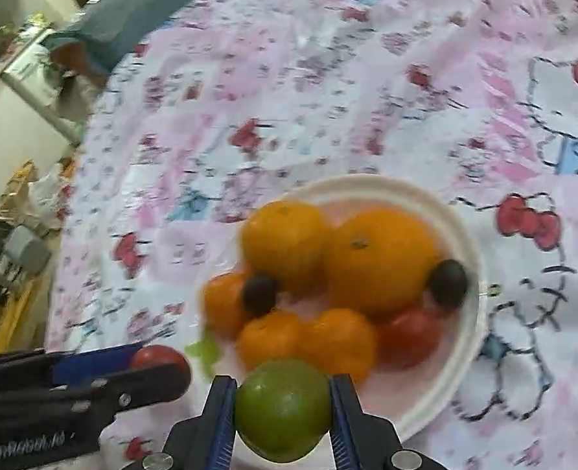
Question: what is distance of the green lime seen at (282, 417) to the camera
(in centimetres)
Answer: About 10.0 centimeters

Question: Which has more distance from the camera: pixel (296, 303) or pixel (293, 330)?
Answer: Pixel (296, 303)

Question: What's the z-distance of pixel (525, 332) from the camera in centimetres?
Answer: About 17.0 centimeters

